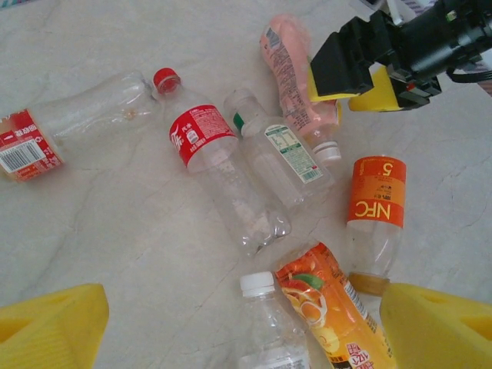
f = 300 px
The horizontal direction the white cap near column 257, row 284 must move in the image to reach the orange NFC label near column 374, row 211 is right.
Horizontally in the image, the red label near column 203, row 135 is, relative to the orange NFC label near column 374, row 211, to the left.
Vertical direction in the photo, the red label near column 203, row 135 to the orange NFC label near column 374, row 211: down.
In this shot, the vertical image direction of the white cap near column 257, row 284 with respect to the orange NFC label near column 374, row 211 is down.
